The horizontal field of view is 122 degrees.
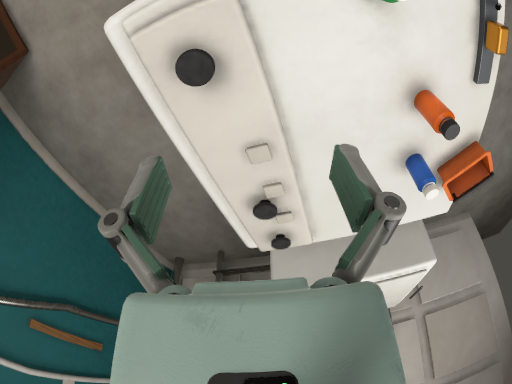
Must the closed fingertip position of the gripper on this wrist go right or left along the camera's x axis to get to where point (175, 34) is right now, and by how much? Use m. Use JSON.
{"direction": "left", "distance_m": 0.100}

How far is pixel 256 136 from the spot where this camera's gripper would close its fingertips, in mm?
260

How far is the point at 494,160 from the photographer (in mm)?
1485

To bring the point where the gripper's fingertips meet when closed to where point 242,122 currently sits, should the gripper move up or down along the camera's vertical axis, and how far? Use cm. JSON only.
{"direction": "up", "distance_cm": 9.3}

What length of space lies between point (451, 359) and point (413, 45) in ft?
8.325

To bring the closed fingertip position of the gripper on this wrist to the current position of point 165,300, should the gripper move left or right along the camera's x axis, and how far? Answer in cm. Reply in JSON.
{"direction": "left", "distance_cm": 1.9}

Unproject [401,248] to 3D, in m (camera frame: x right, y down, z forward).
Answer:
(0.668, 0.259, 0.942)

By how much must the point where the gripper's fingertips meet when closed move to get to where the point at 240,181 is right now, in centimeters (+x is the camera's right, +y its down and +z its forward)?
(-2.6, -0.5, 33.0)

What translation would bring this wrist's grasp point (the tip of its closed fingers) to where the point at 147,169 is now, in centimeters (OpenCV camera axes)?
(-5.3, 0.4, -1.9)

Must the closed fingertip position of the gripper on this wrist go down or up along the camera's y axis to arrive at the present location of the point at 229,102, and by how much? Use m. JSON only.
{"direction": "up", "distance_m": 0.117}

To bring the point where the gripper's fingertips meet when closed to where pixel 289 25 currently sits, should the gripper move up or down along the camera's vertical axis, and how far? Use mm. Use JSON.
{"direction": "up", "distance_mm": 204}

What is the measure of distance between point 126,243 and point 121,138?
165.4 cm

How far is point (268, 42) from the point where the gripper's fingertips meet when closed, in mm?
238

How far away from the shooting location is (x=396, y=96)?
33.0cm

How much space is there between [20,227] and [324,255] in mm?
2051

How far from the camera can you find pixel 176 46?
26.5 centimetres

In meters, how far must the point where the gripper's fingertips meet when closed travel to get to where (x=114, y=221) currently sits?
0.078

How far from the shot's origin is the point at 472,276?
1645mm

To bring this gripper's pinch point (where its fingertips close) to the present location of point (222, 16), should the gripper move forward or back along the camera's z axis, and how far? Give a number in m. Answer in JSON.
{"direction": "forward", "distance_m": 0.103}

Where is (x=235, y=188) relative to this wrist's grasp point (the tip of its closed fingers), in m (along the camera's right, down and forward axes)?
(-0.037, 0.008, 0.346)
